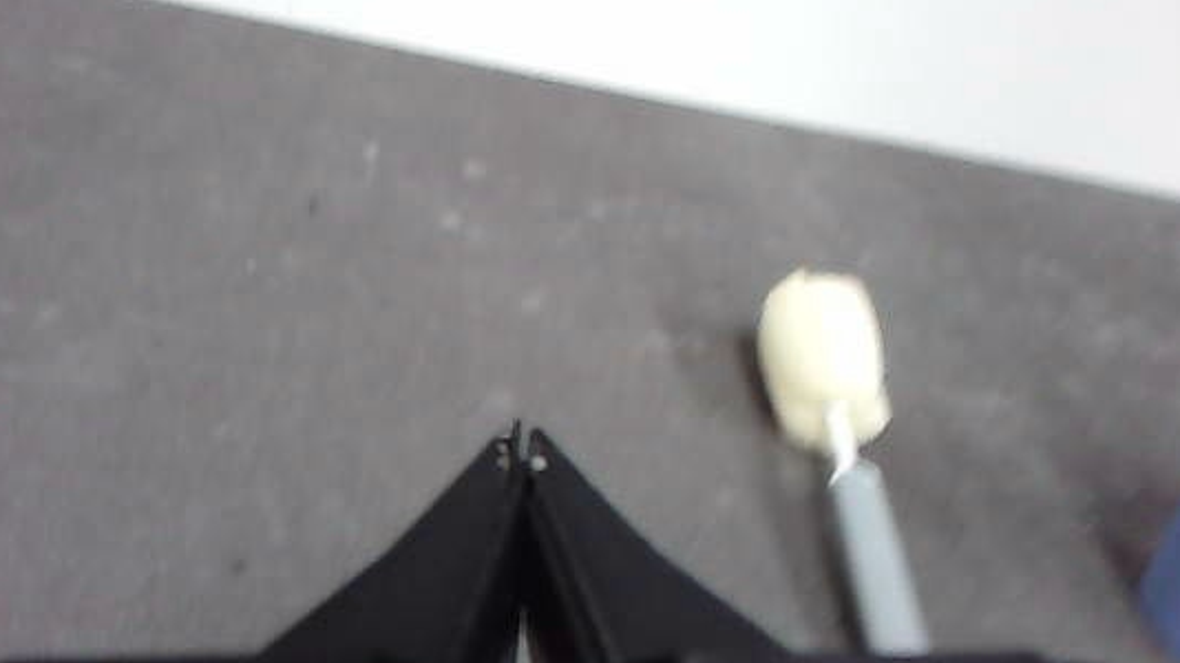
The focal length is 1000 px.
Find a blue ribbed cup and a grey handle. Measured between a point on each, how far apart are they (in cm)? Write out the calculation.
Blue ribbed cup: pixel (1174, 573), depth ≈ 40.3 cm
Grey handle: pixel (873, 555), depth ≈ 37.6 cm
Gap across the image ≈ 13.1 cm
Depth gap = 40.3 − 37.6 = 2.7 cm
Distance = √(gap across the image² + depth gap²) = √(13.1² + 2.7²) = 13.4 cm
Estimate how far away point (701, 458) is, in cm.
43.2
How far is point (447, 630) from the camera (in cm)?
8.3
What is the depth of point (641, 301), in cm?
53.6
